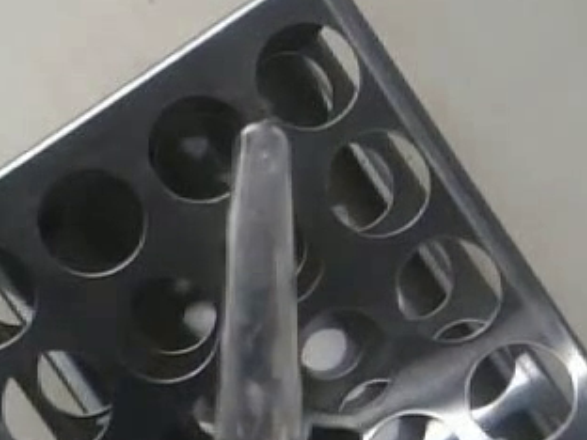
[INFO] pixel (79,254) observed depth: 18.5 centimetres
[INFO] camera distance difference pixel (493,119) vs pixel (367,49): 9.1 centimetres
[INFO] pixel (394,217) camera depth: 19.1 centimetres
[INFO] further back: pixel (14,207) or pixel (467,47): Pixel (467,47)
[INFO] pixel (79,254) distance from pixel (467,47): 14.5 centimetres
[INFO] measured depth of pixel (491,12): 27.9 centimetres
